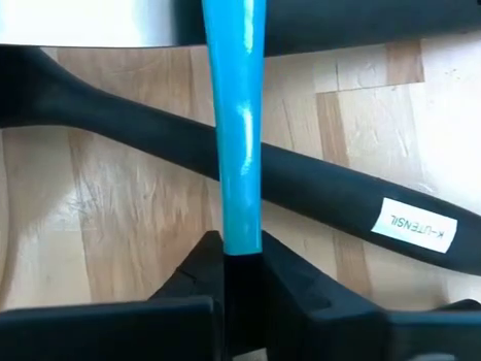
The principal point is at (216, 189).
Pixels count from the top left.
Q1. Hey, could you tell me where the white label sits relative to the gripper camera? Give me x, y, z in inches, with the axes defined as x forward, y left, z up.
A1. (4.2, -2.5, -0.5)

